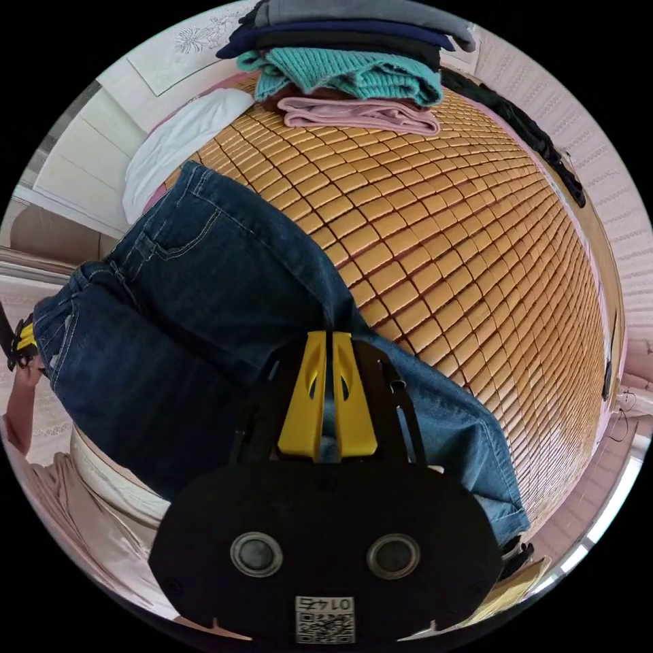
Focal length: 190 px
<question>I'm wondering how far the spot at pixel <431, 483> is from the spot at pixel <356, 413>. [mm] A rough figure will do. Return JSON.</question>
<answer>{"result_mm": 38}</answer>
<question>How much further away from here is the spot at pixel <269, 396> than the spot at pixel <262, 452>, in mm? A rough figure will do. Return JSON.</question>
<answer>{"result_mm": 20}</answer>
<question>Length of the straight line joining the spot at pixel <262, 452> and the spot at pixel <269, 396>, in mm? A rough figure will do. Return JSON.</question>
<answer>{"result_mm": 25}</answer>
